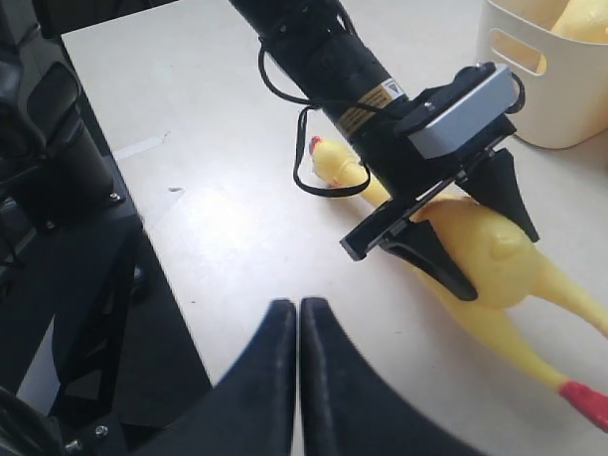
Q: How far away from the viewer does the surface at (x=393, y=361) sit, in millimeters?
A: 425 millimeters
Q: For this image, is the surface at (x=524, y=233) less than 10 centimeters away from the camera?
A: no
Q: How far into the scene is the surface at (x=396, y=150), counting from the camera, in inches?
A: 11.9 inches
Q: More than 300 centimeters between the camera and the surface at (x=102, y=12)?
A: no
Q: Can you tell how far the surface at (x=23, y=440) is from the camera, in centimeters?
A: 35.1 centimeters
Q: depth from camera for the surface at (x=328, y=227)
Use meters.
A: 0.524 meters
